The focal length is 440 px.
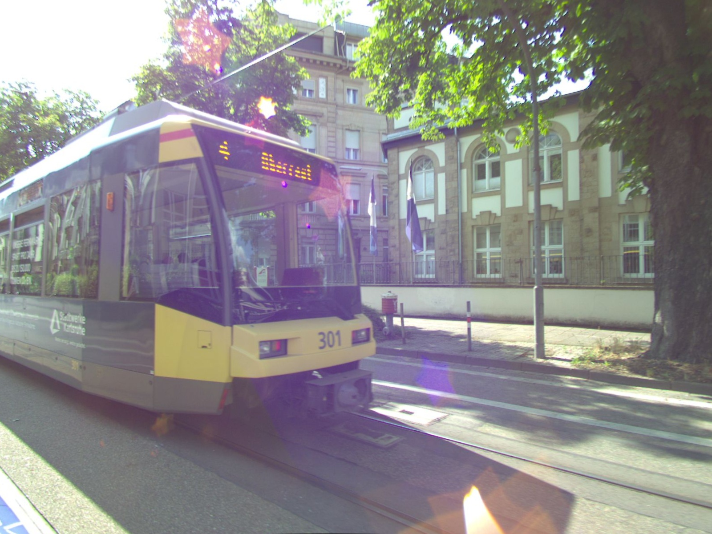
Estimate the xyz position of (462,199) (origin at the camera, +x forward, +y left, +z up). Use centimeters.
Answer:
(2016, -473, 295)

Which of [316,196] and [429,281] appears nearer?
[316,196]

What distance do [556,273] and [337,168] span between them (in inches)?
612

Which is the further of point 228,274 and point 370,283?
point 228,274

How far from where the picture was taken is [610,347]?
8203 mm

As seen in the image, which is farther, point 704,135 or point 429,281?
point 429,281

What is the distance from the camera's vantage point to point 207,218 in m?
7.50

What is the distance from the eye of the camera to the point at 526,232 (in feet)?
60.7

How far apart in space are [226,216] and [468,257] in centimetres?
1461

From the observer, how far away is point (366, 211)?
4.98 meters

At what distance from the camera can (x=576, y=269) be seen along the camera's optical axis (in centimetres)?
1728

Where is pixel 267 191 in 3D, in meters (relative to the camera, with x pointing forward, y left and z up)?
(6.11, 1.24, 1.03)

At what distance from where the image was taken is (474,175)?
20227 mm

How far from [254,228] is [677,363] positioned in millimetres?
6565

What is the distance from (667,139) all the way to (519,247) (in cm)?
1196

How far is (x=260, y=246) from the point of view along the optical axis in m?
3.50

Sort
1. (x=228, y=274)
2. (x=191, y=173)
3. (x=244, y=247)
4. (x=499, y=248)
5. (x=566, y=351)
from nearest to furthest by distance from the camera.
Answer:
(x=244, y=247), (x=191, y=173), (x=228, y=274), (x=566, y=351), (x=499, y=248)

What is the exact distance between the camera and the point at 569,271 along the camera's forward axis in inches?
686

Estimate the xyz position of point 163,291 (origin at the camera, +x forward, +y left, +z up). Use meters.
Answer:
(4.10, 1.83, -0.22)

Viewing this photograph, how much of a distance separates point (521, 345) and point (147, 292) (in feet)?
24.5

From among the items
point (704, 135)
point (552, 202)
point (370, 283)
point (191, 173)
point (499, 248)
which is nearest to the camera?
point (370, 283)

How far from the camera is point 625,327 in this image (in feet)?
36.1

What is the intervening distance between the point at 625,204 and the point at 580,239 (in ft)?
6.01
